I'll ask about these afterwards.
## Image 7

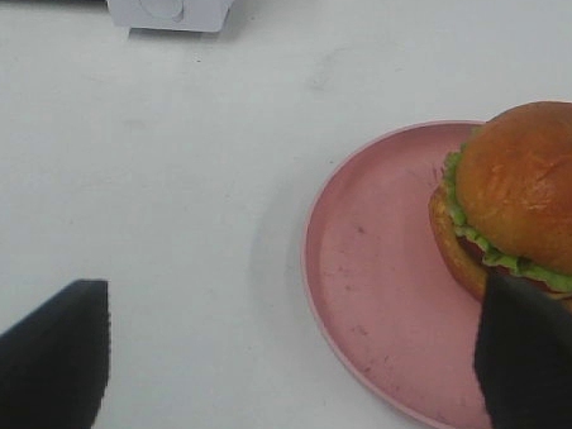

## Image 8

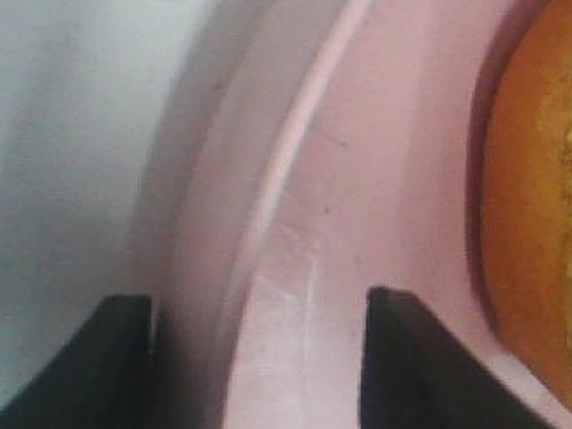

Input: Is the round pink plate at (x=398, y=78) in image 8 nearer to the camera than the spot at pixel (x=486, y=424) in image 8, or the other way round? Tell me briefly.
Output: The spot at pixel (x=486, y=424) in image 8 is nearer the lens.
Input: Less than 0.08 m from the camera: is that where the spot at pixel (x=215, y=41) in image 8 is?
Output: No
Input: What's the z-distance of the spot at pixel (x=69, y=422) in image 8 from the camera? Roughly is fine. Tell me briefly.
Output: Approximately 0.08 m.
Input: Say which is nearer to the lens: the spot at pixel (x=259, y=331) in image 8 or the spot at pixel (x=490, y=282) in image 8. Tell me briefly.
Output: The spot at pixel (x=259, y=331) in image 8 is closest.
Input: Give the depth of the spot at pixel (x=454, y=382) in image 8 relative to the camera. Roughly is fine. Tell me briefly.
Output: I'd say 0.09 m.
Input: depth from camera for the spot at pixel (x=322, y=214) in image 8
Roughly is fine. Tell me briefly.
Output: Its depth is about 0.15 m.
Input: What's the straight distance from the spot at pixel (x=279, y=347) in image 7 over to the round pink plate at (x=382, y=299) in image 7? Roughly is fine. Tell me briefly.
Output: My estimate is 0.07 m.
